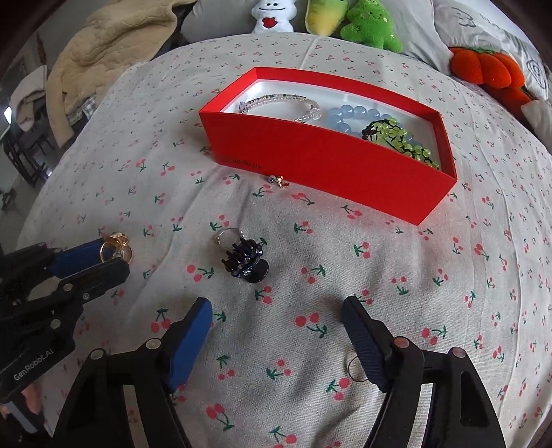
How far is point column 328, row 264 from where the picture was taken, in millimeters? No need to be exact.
123
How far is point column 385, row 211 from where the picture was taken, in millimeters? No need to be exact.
144
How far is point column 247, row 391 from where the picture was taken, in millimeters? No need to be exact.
88
